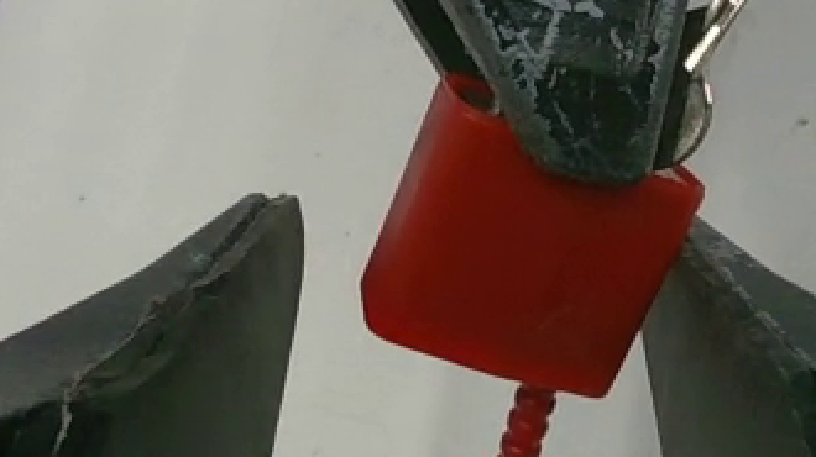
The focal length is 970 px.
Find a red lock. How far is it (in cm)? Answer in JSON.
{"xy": [520, 272], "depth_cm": 11.1}
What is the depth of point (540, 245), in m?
0.110
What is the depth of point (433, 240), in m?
0.110
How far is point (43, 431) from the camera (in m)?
0.065
